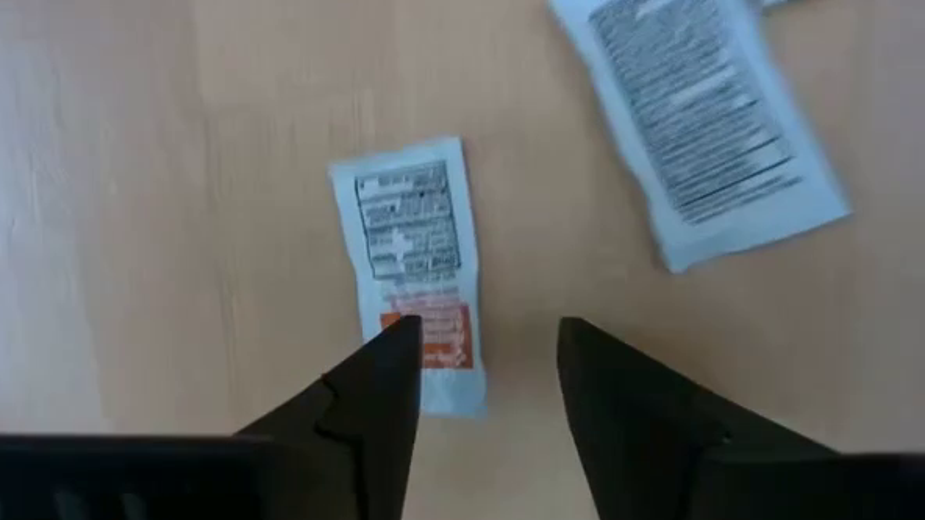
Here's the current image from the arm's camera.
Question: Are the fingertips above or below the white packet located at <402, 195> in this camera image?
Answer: Below

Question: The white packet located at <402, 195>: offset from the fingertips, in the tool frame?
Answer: Left: 1.7 centimetres, up: 2.7 centimetres, forward: 2.1 centimetres

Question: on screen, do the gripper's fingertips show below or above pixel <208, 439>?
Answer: Above

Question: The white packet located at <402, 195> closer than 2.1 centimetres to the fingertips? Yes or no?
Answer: No

